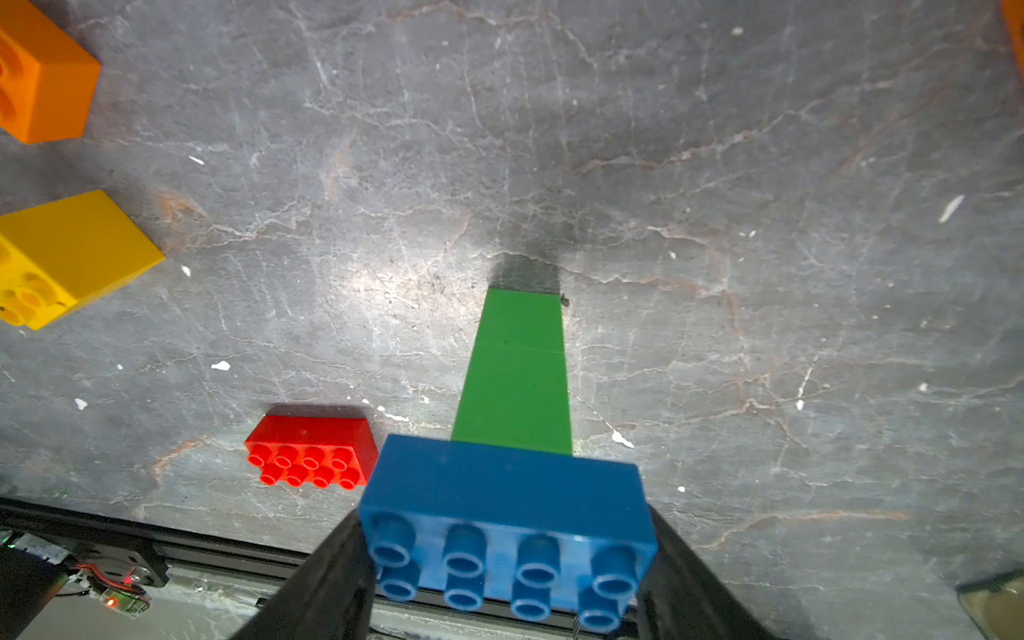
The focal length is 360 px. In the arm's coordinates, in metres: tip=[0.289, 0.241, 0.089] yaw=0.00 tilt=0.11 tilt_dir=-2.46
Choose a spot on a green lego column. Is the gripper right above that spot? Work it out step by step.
Green lego column: pixel (513, 405)
Spot straight below the gripper: (504, 523)
Gap right in the picture ≈ 0.000 m
Gap up in the picture ≈ 0.021 m
Picture right, in the arm's axes = (cos(yaw), sin(yaw)) = (cos(0.00), sin(0.00)) = (1.000, 0.000)
Picture up, in the arm's axes = (-sin(yaw), cos(yaw)) = (0.000, 1.000)
Move = gap right × picture right + gap up × picture up = 0.000 × (1.000, 0.000) + 0.021 × (0.000, 1.000) = (0.000, 0.021) m
New position = tip + move = (0.289, 0.241) + (0.000, 0.021) = (0.289, 0.262) m
Distance to move = √(0.000² + 0.021²) = 0.021 m
Lined up (within 0.02 m)? 0.021 ≥ 0.02, so no
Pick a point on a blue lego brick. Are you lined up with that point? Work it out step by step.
Blue lego brick: pixel (524, 527)
Spot straight below the gripper: (504, 523)
Gap right in the picture ≈ 0.005 m
Gap up in the picture ≈ 0.021 m
Picture right, in the arm's axes = (cos(yaw), sin(yaw)) = (cos(0.00), sin(0.00)) = (1.000, 0.000)
Picture up, in the arm's axes = (-sin(yaw), cos(yaw)) = (0.000, 1.000)
Move = gap right × picture right + gap up × picture up = 0.005 × (1.000, 0.000) + 0.021 × (0.000, 1.000) = (0.005, 0.021) m
New position = tip + move = (0.289, 0.241) + (0.005, 0.021) = (0.294, 0.262) m
Distance to move = √(0.005² + 0.021²) = 0.022 m
Lined up (within 0.02 m)? 0.022 ≥ 0.02, so no
